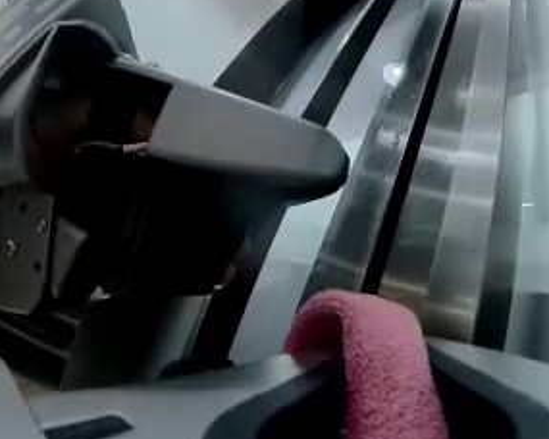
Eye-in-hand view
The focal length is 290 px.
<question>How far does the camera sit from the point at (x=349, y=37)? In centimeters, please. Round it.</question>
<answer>38</answer>
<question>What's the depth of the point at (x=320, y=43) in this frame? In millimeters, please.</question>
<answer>1086</answer>
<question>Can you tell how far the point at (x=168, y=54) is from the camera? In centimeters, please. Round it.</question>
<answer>397</answer>
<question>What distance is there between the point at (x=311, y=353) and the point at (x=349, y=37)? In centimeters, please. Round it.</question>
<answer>43</answer>
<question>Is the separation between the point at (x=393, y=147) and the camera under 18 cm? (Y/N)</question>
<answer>N</answer>
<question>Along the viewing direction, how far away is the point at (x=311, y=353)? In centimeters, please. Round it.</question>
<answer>10</answer>
